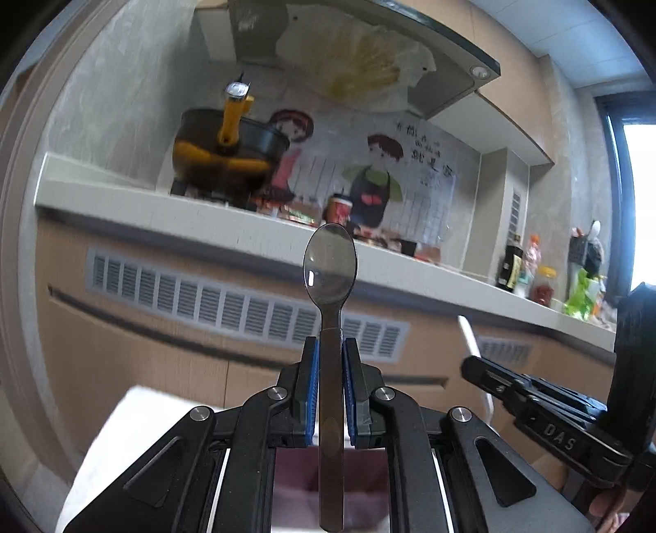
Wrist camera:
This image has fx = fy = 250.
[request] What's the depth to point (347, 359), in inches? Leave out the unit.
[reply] 4.0
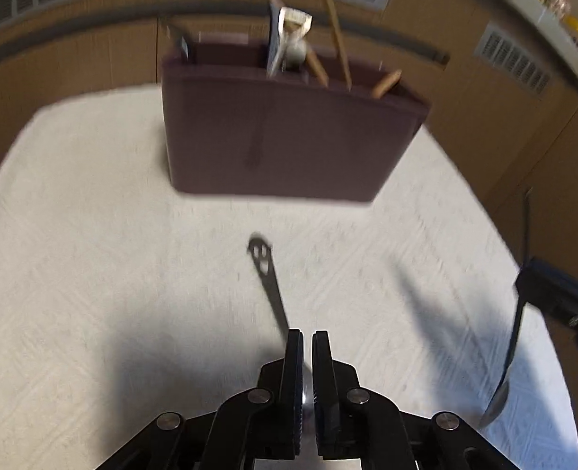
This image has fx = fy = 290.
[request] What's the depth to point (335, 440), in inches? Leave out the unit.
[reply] 2.5
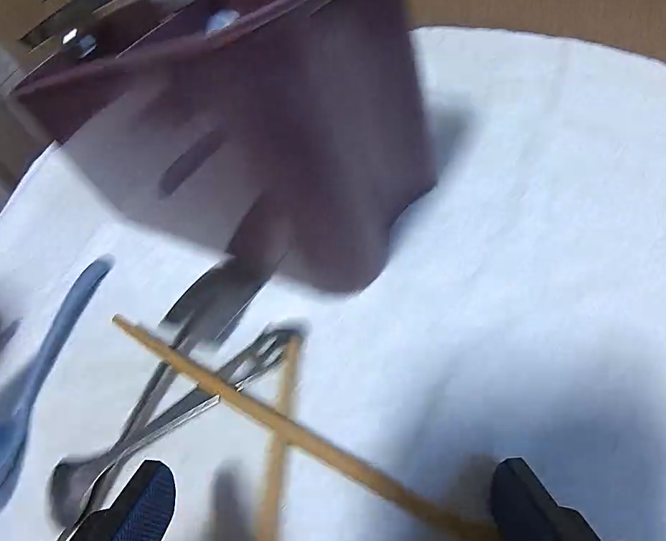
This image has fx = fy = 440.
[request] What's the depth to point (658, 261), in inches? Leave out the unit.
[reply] 5.1
